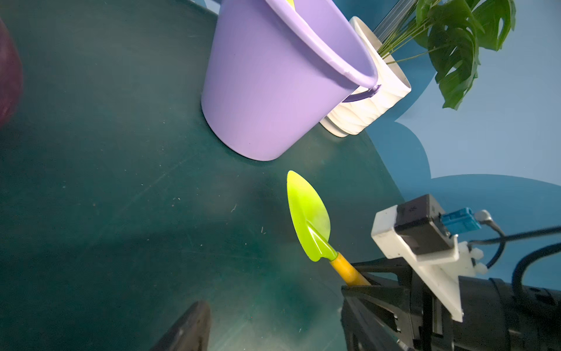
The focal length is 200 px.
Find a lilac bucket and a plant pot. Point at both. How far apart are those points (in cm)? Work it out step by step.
Lilac bucket: at (289, 62), depth ≈ 17.7 cm
Plant pot: at (351, 116), depth ≈ 45.5 cm
Offset in the image plane ≈ 16.9 cm
Depth offset = 45.5 − 17.7 = 27.8 cm
Distance = √(offset in the image plane² + depth offset²) = √(16.9² + 27.8²) = 32.5 cm
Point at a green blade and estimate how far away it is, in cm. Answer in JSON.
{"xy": [308, 212], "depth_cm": 22.0}
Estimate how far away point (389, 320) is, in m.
0.189
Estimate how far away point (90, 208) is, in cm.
17.0
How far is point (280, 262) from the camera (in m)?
0.253
